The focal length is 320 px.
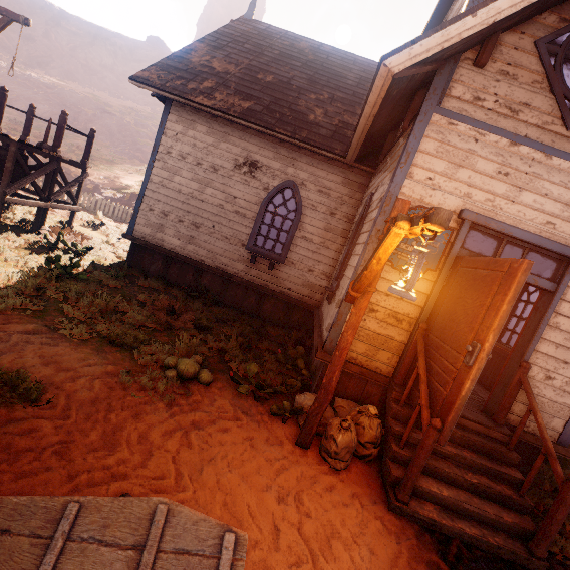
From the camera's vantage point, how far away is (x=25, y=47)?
1993 inches

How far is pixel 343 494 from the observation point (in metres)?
3.64

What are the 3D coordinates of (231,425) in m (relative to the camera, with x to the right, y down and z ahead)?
(-0.69, 1.80, 4.07)

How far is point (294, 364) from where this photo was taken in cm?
651

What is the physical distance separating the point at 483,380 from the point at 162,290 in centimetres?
814

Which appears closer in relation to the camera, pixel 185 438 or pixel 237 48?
pixel 185 438

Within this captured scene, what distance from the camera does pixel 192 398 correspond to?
4.34m

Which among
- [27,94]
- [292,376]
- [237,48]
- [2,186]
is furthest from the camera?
[27,94]

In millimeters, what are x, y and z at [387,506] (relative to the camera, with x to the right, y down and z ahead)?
(1189, 2565, 3709)

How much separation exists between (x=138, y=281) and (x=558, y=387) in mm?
9101

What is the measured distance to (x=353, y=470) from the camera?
4.14 m

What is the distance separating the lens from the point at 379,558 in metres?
2.99

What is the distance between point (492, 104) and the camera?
4697 mm

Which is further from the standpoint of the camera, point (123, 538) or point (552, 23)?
point (552, 23)

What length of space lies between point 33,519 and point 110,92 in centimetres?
6869

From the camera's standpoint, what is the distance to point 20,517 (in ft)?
6.18

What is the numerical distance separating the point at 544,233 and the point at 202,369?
5.50m

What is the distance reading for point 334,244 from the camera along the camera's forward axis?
8.97 meters

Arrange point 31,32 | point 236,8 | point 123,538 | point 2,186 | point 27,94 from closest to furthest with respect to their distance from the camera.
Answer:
1. point 123,538
2. point 2,186
3. point 27,94
4. point 31,32
5. point 236,8

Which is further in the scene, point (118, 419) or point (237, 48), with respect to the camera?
point (237, 48)

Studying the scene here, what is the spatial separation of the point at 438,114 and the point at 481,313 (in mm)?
2992

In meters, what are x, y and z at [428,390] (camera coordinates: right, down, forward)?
(1.83, 1.36, 4.12)

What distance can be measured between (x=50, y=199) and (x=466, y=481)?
38.5 ft
